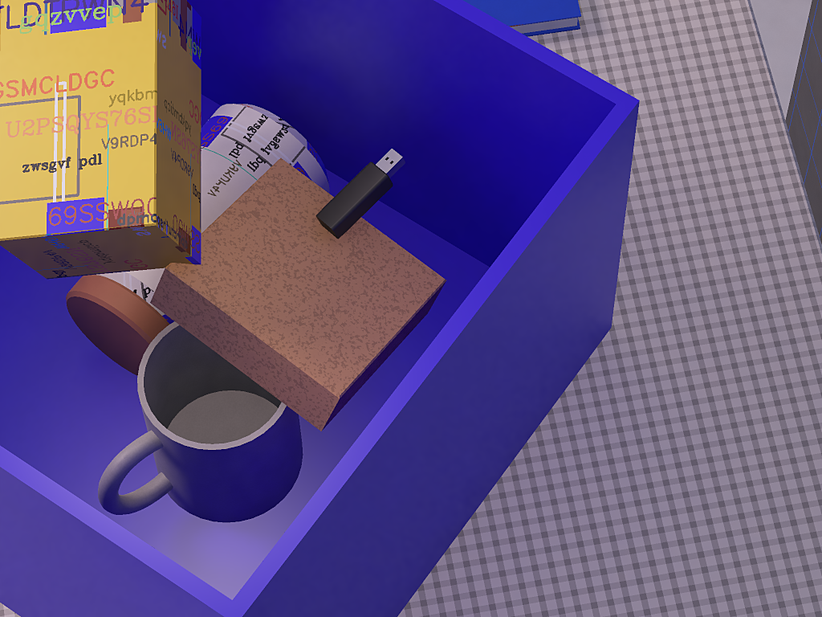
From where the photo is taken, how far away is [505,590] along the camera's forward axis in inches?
49.27

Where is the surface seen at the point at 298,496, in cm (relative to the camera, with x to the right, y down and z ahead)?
(-5.7, 9.5, 127.3)

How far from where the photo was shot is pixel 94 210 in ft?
3.731

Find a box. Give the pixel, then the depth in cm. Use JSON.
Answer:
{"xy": [298, 295], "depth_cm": 119.8}

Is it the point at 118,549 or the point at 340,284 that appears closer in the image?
the point at 118,549

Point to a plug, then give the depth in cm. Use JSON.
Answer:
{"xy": [360, 194], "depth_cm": 121.9}

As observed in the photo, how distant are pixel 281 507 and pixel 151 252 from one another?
171mm

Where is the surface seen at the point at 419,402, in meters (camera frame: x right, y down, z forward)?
(0.004, 0.040, 1.073)

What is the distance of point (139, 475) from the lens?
4.200 feet

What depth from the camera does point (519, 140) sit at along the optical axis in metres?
1.205

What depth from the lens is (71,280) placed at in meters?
1.333

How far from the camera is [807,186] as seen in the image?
1.981 meters

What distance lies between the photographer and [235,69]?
133.5 cm

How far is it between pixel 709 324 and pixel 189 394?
0.895ft

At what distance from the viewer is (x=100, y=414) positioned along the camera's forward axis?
1.296m

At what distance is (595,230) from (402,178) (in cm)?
16.6

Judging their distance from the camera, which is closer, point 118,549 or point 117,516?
point 118,549

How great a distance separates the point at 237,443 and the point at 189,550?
94 mm

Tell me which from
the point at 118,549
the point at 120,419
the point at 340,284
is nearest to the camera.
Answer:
the point at 118,549
